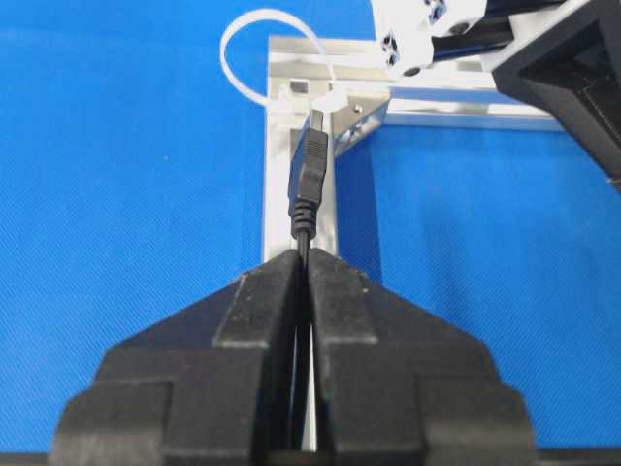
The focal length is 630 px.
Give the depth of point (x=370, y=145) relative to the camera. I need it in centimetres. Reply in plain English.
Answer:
Seen from the camera, point (x=370, y=145) lies at a depth of 31.0 centimeters.
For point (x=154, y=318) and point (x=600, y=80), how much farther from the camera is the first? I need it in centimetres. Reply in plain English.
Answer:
Taking point (x=600, y=80) as the reference, point (x=154, y=318) is farther away by 5.2 centimeters.
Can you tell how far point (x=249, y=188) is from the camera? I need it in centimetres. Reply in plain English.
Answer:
Point (x=249, y=188) has a depth from the camera of 29.2 centimeters.
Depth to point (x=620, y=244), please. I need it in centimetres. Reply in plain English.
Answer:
Point (x=620, y=244) lies at roughly 29.2 centimeters from the camera.
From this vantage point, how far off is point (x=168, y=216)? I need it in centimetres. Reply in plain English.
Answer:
Point (x=168, y=216) has a depth from the camera of 28.1 centimeters.
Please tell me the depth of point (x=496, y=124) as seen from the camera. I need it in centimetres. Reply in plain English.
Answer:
Point (x=496, y=124) appears at a camera distance of 31.7 centimeters.
